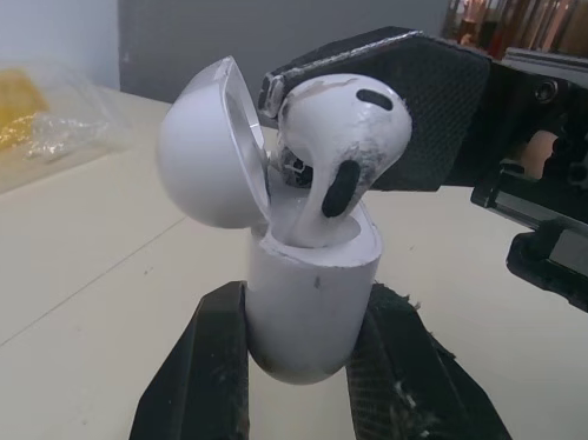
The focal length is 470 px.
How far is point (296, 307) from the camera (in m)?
0.070
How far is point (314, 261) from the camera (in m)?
0.066
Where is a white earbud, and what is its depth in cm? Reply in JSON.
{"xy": [344, 124], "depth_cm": 6.3}
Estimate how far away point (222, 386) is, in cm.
6.2
